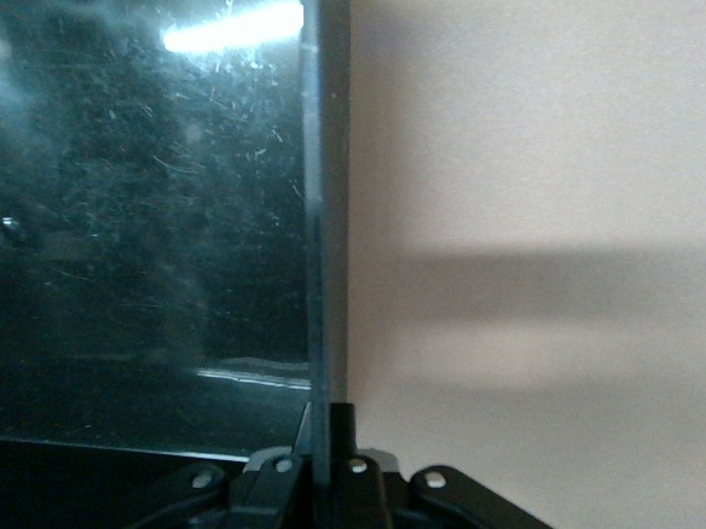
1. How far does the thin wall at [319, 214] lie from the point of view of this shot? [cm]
10
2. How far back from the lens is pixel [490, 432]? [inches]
8
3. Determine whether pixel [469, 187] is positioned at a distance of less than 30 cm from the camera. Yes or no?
yes
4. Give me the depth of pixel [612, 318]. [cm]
20
